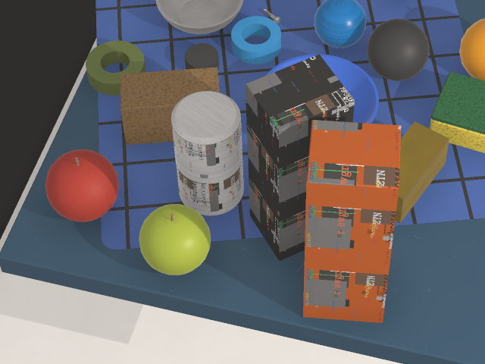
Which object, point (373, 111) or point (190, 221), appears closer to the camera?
point (190, 221)

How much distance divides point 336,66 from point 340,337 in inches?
12.50

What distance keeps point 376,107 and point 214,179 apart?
0.664ft

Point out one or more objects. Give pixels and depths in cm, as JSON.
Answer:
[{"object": "box", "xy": [350, 218], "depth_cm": 106.3}]

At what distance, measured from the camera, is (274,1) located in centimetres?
145.3

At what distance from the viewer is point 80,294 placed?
200.1cm

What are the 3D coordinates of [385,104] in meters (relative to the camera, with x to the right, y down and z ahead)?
(0.153, -0.083, 1.355)

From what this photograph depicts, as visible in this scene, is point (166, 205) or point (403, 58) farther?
point (403, 58)

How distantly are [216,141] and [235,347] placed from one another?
2.669ft

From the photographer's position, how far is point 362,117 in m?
1.325

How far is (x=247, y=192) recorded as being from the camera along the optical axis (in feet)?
4.226

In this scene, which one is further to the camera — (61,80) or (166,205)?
(61,80)

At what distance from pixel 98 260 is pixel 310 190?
0.294m

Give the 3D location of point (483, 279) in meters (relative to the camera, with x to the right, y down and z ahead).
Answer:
(0.233, 0.094, 1.218)

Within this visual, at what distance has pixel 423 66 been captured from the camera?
135.1 centimetres

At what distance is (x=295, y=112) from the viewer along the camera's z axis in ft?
3.571

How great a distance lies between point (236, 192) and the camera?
4.125 feet

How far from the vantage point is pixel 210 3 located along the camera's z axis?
4.750ft
